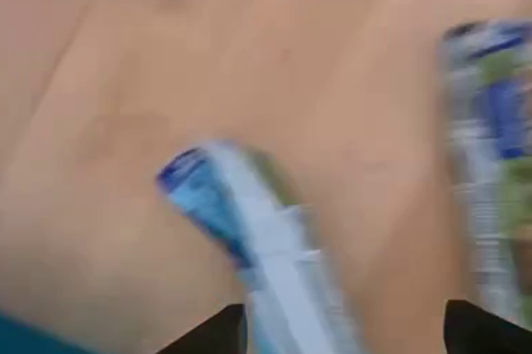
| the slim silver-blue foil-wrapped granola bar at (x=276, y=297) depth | 15.3 centimetres |
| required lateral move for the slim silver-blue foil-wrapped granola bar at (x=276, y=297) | Left |
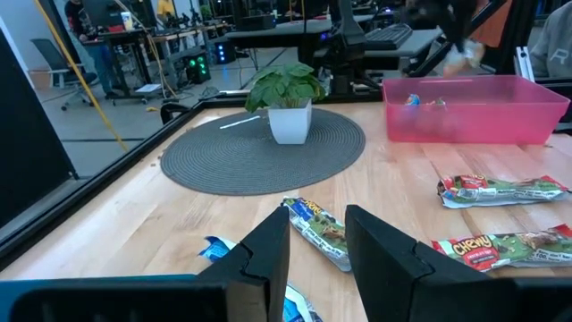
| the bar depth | 30.9 centimetres |
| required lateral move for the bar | Right |
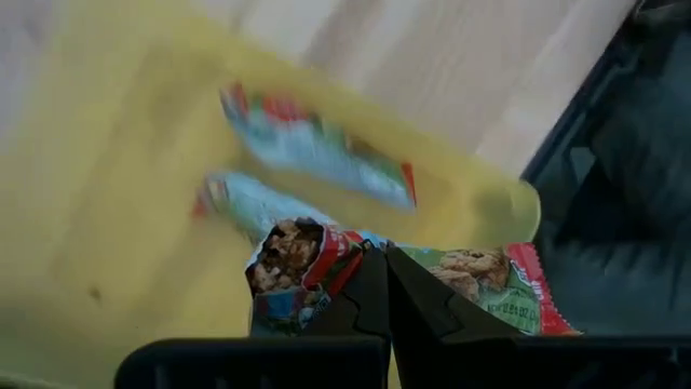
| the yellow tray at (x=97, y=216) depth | 22.7 centimetres |
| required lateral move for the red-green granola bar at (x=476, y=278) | Right |
